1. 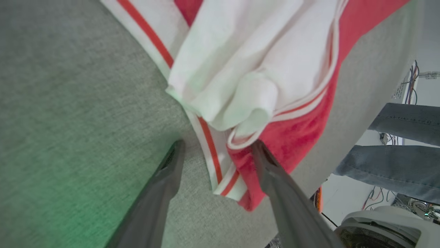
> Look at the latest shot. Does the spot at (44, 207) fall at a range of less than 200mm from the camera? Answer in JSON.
{"estimate": true}
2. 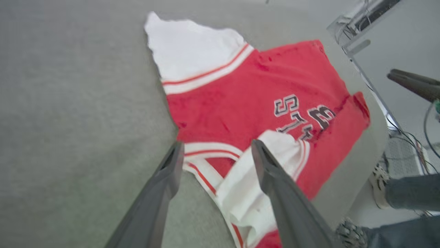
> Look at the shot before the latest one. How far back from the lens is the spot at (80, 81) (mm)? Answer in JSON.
{"estimate_mm": 74}
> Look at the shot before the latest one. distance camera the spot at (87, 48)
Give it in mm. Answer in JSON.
{"estimate_mm": 73}
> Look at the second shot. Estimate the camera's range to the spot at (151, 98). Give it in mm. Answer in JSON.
{"estimate_mm": 194}
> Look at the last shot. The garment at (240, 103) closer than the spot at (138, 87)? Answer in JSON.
{"estimate": false}
